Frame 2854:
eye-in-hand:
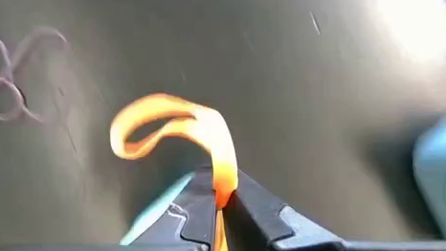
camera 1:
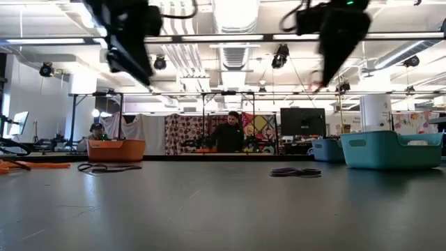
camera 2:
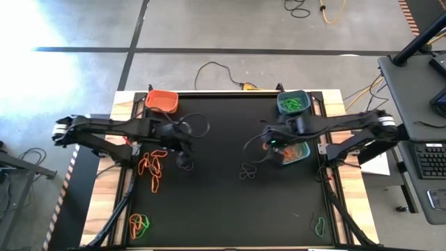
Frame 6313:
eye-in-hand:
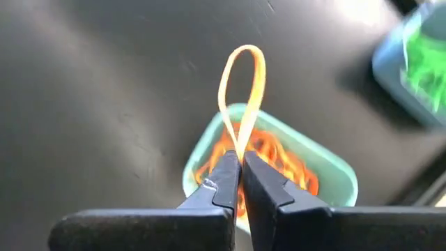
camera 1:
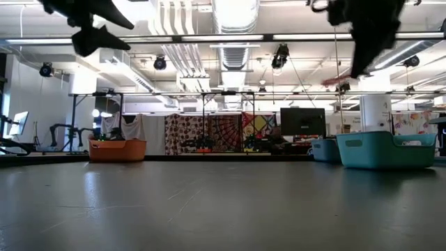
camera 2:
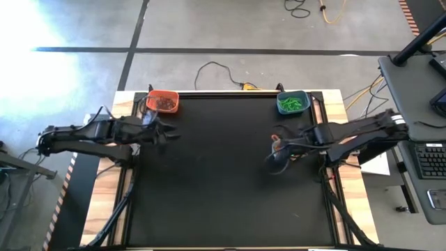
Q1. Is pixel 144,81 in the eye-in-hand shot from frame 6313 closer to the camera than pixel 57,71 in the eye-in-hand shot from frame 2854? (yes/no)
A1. No

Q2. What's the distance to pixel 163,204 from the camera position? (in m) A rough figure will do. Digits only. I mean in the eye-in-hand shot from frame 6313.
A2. 0.26

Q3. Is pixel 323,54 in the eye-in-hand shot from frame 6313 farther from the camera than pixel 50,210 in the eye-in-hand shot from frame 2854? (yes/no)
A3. Yes

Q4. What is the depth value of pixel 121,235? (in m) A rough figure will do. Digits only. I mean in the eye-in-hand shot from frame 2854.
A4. 0.25

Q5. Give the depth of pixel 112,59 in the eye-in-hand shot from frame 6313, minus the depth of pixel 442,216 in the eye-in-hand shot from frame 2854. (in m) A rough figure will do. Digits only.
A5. -0.04

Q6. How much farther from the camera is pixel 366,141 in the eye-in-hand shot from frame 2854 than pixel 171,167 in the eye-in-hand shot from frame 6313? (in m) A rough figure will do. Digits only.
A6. 0.04

